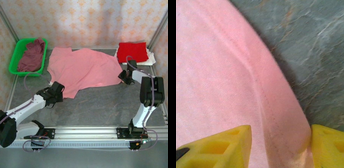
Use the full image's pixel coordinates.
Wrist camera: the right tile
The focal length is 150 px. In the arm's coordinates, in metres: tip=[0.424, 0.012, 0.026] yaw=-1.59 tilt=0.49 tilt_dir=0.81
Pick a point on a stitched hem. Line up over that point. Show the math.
Stitched hem: pixel (282, 122)
Spot straight below the gripper: (280, 131)
Error right in the image ~ 0.001 m
Error up in the image ~ 0.006 m
Image right, in the arm's axes = (cos(yaw), sin(yaw)) = (cos(-1.59), sin(-1.59)) = (-0.019, -1.000)
Image up, in the arm's axes = (-sin(yaw), cos(yaw)) = (1.000, -0.019)
Move = error right * image right + error up * image up = 0.001 * (-0.019, -1.000) + 0.006 * (1.000, -0.019) = (0.006, -0.001) m
New position = tip + move = (0.424, 0.012) + (0.006, -0.001) = (0.430, 0.011) m
Distance to move = sqrt(0.006**2 + (-0.001)**2) = 0.006 m
Lined up to begin with (within 0.02 m)? 0.006 < 0.02, so yes
